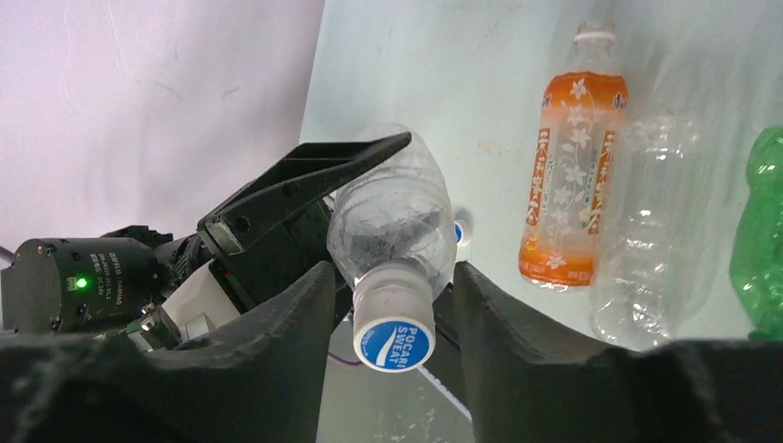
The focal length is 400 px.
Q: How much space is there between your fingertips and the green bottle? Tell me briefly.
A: roughly 255 millimeters
